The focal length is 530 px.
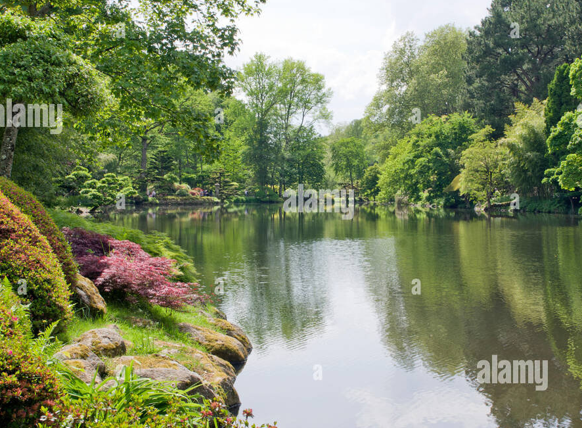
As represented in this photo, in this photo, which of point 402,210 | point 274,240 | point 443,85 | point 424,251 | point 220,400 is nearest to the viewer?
point 220,400

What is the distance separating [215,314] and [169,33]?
640 cm

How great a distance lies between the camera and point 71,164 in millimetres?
36551

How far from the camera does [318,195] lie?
68.2 metres

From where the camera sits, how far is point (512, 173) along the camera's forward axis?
39.7m

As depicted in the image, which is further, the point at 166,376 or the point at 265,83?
the point at 265,83

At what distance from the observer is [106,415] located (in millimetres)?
3887

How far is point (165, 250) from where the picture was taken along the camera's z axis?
11.8 metres

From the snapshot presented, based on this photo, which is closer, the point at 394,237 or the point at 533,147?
the point at 394,237

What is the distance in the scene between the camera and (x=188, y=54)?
39.9ft

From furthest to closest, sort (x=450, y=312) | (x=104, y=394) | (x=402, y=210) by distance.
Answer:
(x=402, y=210), (x=450, y=312), (x=104, y=394)

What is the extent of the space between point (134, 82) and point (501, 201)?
3652 cm

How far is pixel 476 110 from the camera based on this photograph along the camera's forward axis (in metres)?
47.6

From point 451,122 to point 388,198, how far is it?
14.3 meters

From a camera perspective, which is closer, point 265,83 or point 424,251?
point 424,251

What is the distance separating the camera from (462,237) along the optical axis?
76.9ft

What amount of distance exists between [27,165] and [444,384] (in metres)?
12.7

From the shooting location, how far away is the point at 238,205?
191 feet

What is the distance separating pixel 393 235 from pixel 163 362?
2054 cm

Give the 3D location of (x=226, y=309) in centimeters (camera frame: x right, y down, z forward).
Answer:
(-135, 203, 1135)

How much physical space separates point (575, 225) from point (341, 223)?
45.4 ft

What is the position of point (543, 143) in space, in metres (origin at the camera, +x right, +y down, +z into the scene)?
(18.23, -5.06, 37.80)

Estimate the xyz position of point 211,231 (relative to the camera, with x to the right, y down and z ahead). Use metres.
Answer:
(-4.19, 0.92, 28.53)
